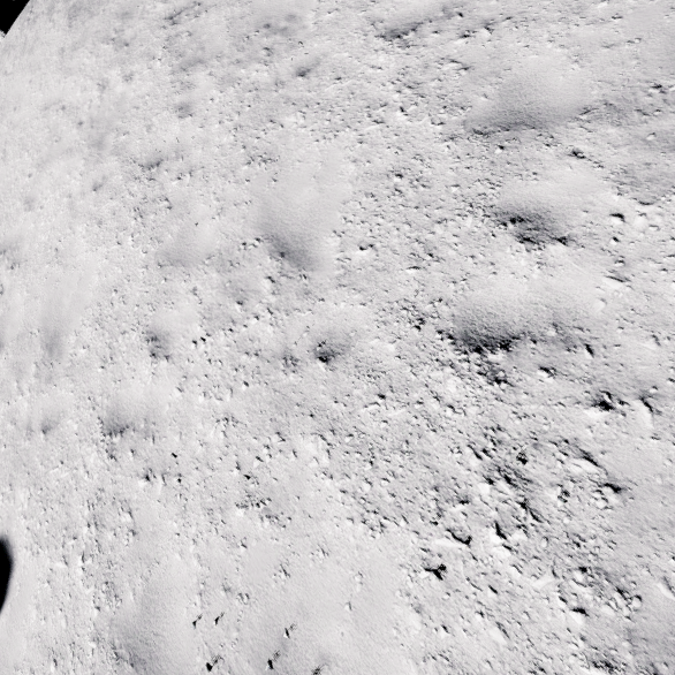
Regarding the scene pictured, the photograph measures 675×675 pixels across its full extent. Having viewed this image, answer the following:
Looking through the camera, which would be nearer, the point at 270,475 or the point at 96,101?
the point at 270,475

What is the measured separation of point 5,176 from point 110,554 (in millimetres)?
9473

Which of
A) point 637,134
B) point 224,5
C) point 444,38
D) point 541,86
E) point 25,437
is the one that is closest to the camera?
point 637,134

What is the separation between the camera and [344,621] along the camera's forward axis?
2.69m

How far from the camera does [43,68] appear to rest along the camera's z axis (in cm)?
993

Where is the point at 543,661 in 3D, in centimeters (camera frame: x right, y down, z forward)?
(121, 191, 223)

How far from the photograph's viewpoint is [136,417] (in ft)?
13.8

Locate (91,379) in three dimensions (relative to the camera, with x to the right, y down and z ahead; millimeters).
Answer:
(-3241, 550, 4769)

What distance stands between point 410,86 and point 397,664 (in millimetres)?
5337

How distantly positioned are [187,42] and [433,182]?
6.40 meters

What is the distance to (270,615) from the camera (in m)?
2.92

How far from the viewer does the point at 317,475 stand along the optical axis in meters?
3.13

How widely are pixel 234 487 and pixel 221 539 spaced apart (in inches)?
17.3

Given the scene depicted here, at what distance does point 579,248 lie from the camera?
2.93 meters

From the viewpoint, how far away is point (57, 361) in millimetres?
5237

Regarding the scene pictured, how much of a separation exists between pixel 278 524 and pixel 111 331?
3556 millimetres

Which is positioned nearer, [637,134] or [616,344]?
[616,344]

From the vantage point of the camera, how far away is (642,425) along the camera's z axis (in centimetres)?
242

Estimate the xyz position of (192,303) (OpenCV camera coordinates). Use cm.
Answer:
(-176, -42, 443)

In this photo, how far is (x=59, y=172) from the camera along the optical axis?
287 inches

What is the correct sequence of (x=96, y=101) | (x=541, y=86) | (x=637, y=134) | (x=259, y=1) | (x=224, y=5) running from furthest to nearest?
(x=96, y=101), (x=224, y=5), (x=259, y=1), (x=541, y=86), (x=637, y=134)

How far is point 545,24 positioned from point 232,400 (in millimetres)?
5015

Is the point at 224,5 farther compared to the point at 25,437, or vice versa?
the point at 224,5
